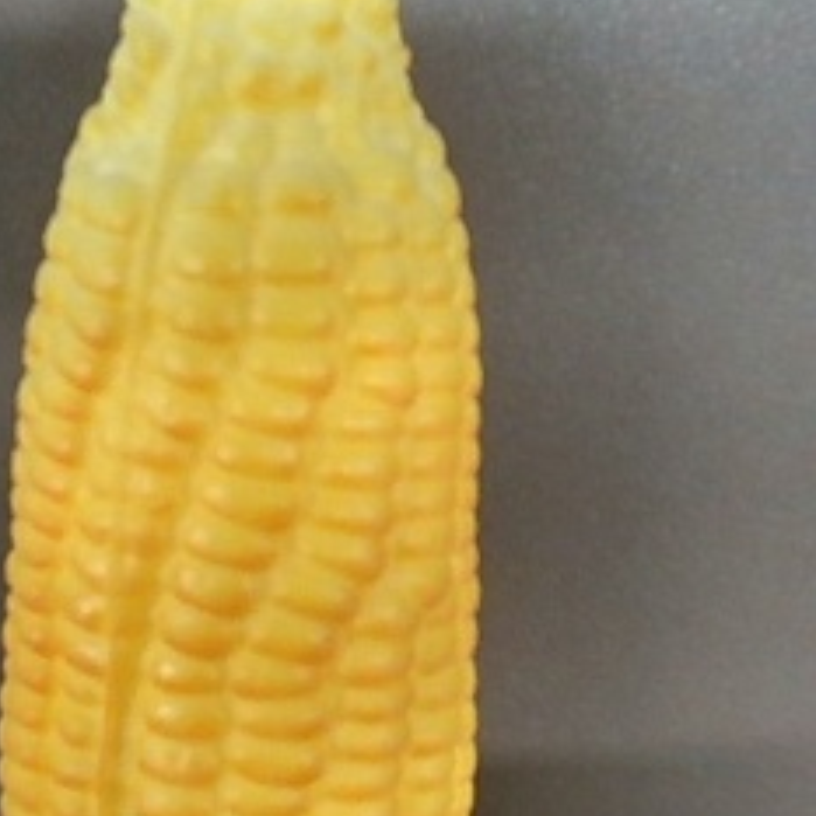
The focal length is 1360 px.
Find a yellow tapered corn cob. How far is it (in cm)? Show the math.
Position in the image: (239, 618)
Opposite edges: (14, 508), (473, 513)
Apparent span = √((473 − 14)² + (513 − 508)²) = 459 px
True span ≈ 4.1 cm
Distance from the camera = focal length × true span / apparent span = 1360 × 4.1 / 459 = 12.1 cm
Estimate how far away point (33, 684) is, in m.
0.123
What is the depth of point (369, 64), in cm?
11.2
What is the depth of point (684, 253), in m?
0.146
